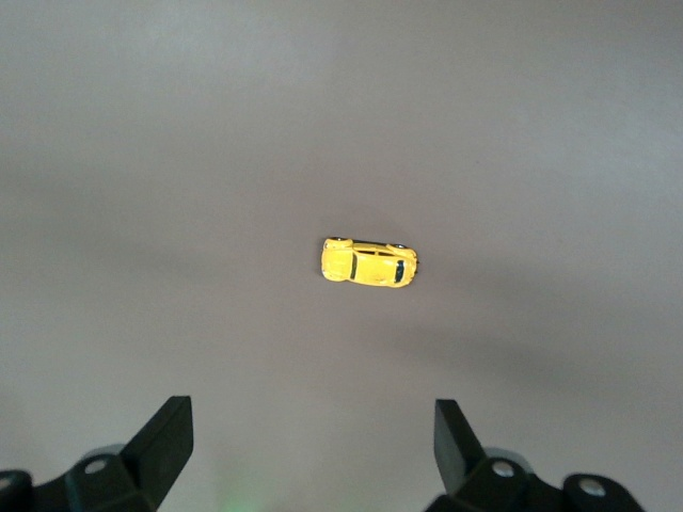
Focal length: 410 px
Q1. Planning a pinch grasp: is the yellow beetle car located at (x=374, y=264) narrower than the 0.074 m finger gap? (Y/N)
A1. Y

